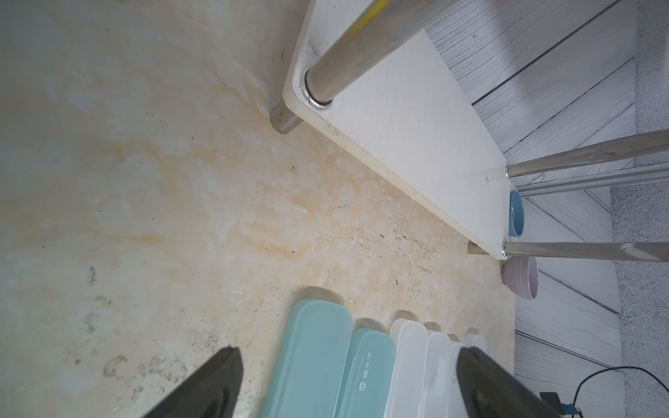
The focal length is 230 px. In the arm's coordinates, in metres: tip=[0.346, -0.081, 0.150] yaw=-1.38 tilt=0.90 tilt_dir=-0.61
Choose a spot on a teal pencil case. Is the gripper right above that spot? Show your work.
Teal pencil case: pixel (303, 394)
Where the gripper would land: (234, 300)
Gap right in the image: about 0.059 m
Gap up in the image: about -0.085 m
Image right, in the arm's axes = (cos(yaw), sin(yaw)) = (cos(-1.38), sin(-1.38)) = (0.190, -0.982)
Image up, in the arm's axes = (-sin(yaw), cos(yaw)) = (0.982, 0.190)
Move = gap right * image right + gap up * image up = 0.059 * (0.190, -0.982) + (-0.085) * (0.982, 0.190) = (-0.072, -0.074) m
Goal = tip + move = (0.346, -0.081) + (-0.072, -0.074) = (0.274, -0.155) m
Length of the move = sqrt((-0.072)^2 + (-0.074)^2) = 0.103 m
Lined up (within 0.02 m)? 0.103 >= 0.02, so no
